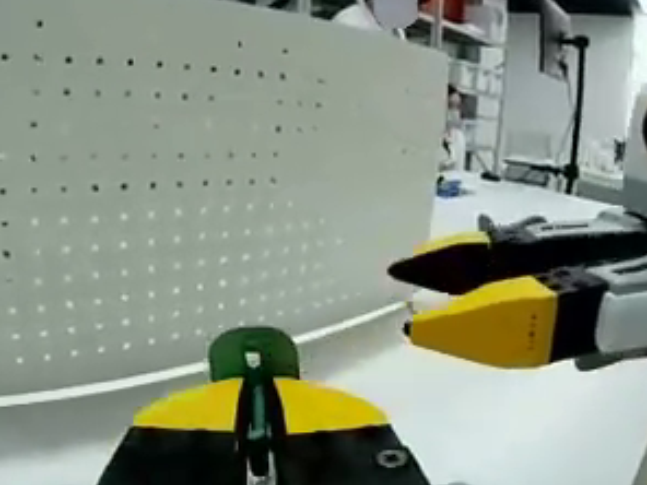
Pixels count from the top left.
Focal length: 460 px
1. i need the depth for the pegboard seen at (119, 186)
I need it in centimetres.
roughly 35.1 cm
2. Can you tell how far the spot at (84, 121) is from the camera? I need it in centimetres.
roughly 31.4 cm
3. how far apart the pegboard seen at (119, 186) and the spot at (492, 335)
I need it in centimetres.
roughly 31.4 cm
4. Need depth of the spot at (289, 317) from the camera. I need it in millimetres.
roughly 533 mm
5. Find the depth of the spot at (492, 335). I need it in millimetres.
roughly 142 mm
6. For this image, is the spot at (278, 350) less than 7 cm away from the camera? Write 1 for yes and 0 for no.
0
